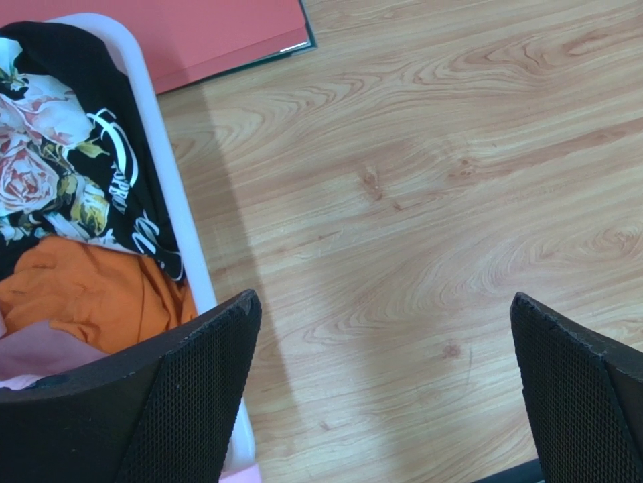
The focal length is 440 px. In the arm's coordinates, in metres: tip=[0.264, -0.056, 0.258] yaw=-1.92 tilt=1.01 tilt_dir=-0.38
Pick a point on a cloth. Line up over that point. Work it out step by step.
Cloth: pixel (80, 286)
Going straight down, the gripper lands at: (373, 302)
Gap right in the picture ≈ -0.201 m
Gap up in the picture ≈ 0.008 m
Picture right, in the arm's axes = (cos(yaw), sin(yaw)) = (cos(-1.92), sin(-1.92)) = (-0.342, -0.940)
Picture up, in the arm's axes = (-sin(yaw), cos(yaw)) = (0.940, -0.342)
Move = gap right × picture right + gap up × picture up = -0.201 × (-0.342, -0.940) + 0.008 × (0.940, -0.342) = (0.076, 0.186) m
Goal = tip + move = (0.264, -0.056) + (0.076, 0.186) = (0.340, 0.130) m
Length of the move = √(0.076² + 0.186²) = 0.201 m
Lined up before the move (within 0.02 m)? 0.201 ≥ 0.02, so no
